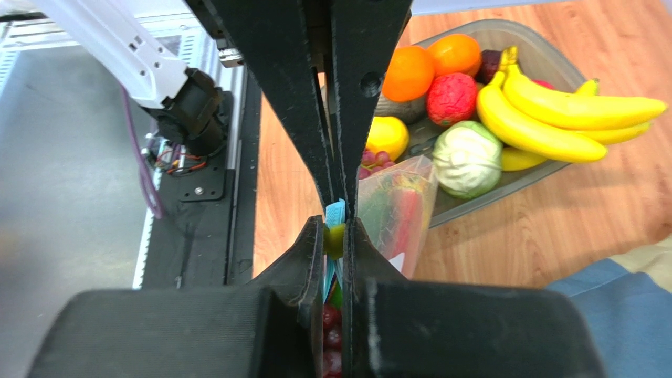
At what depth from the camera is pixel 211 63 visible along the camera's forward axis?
61.8cm

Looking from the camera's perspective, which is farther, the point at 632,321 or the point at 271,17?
the point at 632,321

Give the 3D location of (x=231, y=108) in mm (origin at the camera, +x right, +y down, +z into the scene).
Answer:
(-170, -135, 575)

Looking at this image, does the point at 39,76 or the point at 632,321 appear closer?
the point at 632,321

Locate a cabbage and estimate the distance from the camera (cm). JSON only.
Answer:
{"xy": [466, 157], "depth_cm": 39.9}

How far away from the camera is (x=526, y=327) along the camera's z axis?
1.23 inches

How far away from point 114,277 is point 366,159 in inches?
15.38

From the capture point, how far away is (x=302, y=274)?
0.09 metres

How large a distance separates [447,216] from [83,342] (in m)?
0.40

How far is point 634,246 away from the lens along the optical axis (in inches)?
16.99

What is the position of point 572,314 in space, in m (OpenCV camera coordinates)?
(0.024, 0.012, 0.033)

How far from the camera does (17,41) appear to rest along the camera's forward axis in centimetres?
69.3

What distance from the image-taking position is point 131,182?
21.04 inches

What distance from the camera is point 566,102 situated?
36.8 centimetres

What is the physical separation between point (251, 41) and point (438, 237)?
421mm

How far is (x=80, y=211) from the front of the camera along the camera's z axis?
0.52 m

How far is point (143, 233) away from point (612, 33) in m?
0.83

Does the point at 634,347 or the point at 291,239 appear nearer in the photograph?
the point at 634,347
